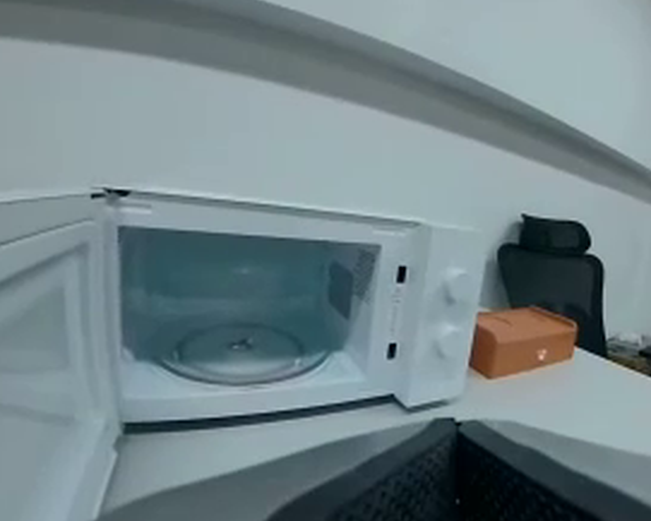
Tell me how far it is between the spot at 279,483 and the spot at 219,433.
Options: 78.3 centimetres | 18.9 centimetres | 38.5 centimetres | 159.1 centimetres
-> 38.5 centimetres
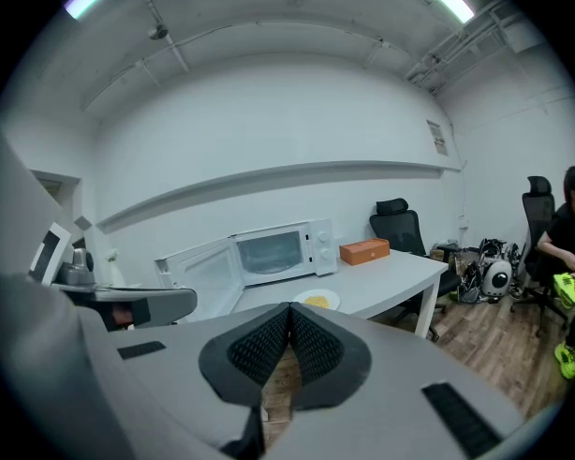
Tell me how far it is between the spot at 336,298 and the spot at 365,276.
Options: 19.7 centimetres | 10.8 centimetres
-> 19.7 centimetres
